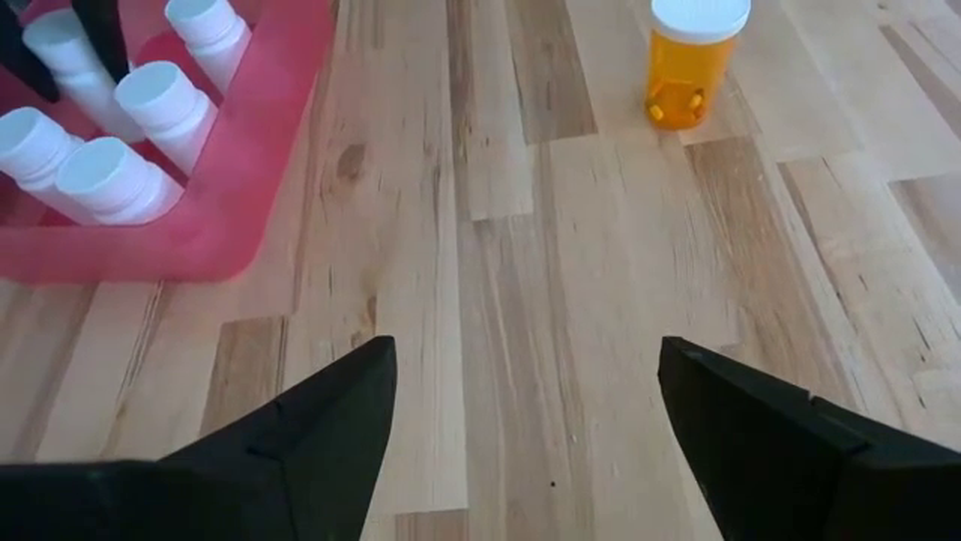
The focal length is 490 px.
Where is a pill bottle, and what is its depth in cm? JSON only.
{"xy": [114, 182], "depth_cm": 23.1}
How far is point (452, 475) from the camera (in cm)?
21.0
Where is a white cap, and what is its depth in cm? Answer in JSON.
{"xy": [701, 23], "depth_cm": 22.8}
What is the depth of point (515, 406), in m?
0.22
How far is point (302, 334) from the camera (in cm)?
25.5
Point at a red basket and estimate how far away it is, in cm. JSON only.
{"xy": [195, 247], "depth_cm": 24.8}
